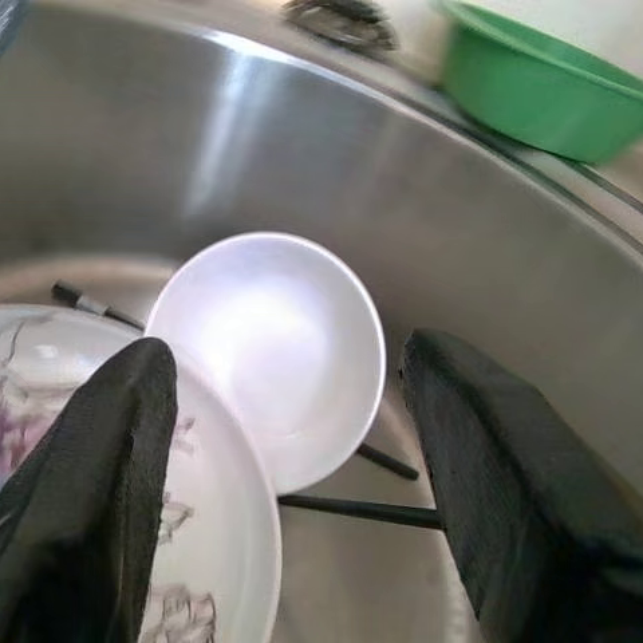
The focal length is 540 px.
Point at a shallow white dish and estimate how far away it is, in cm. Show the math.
Location: (275, 320)
Opposite edges: (206, 249), (361, 439)
Span in pixels = sqrt((361 - 206)**2 + (439 - 249)**2) = 245 px
True span ~ 11.6 cm
Depth = focal length * true span / span in pixels = 540 * 11.6 / 245 = 25.6 cm
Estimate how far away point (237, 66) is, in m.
0.276
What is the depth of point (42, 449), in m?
0.069
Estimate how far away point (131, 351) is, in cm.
9.4
